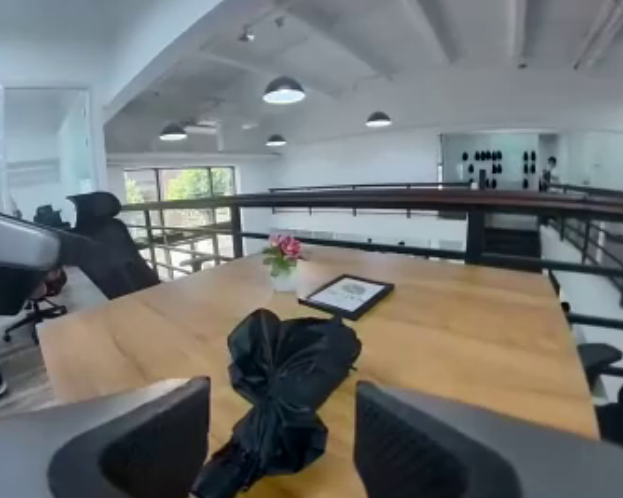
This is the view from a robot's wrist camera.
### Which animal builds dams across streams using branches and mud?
The beaver builds dams from branches and mud.

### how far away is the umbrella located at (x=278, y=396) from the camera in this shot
28 cm

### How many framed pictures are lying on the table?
There is one framed picture lying on the table.

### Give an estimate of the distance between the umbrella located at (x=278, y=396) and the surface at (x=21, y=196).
391 cm

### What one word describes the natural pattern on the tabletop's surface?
Woodgrain

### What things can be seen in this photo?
There is a table with a folded black item, a framed picture and a potted flower on it, with office chairs, railings, windows and hanging lamps around.

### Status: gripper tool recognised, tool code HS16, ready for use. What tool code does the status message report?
The tool code reported is HS16.

